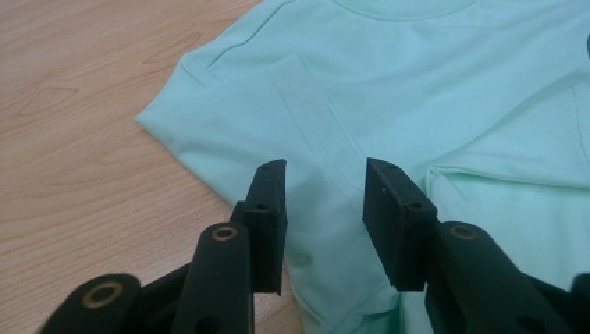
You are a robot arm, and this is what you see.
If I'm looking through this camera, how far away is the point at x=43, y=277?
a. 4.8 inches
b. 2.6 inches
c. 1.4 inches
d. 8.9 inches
a
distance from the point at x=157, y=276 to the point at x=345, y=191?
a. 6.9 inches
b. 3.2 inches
b
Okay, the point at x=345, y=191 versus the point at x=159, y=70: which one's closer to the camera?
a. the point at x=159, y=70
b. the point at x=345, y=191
b
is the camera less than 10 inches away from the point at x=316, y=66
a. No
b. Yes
b
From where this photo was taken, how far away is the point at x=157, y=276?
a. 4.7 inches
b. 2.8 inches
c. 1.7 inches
a
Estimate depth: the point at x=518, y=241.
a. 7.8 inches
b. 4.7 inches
b
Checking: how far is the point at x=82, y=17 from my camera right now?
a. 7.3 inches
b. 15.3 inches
a
